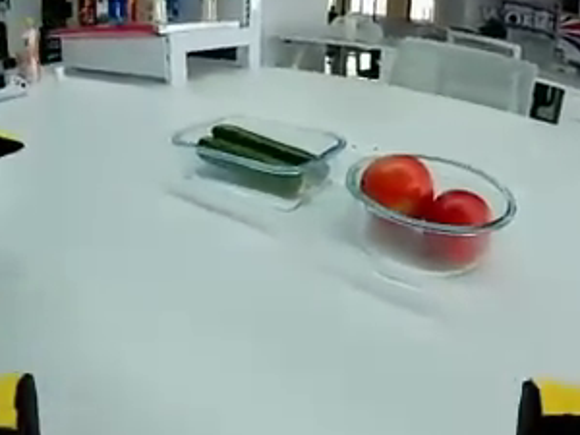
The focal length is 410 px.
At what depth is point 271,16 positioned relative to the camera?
2.906 m

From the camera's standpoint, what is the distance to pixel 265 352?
0.913ft

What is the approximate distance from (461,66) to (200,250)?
3.396ft

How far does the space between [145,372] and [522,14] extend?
752.8 centimetres

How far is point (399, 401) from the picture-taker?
0.793 feet

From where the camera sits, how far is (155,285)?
0.336 meters

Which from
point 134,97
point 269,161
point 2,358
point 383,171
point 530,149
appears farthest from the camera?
point 134,97

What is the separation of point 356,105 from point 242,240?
626 mm

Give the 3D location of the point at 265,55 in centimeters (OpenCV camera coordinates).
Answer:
(-18.4, -126.3, 299.8)

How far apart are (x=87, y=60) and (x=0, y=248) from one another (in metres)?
1.174

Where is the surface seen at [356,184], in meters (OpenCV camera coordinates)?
(0.063, -0.031, 0.381)

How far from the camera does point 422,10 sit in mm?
5781

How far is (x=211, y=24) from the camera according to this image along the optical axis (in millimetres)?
1122

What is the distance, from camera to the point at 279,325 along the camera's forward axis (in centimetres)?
30.3

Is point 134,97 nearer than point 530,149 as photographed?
No

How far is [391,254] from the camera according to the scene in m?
0.391

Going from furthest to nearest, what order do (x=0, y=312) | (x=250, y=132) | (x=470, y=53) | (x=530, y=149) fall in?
(x=470, y=53) > (x=530, y=149) > (x=250, y=132) > (x=0, y=312)

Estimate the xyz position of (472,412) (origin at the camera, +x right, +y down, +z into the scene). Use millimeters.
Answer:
(120, 130, 228)

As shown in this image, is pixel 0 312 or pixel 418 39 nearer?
pixel 0 312

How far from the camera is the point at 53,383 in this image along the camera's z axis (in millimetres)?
230

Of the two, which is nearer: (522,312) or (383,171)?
(522,312)

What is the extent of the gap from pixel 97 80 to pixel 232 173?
36.47 inches

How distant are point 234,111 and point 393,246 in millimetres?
544
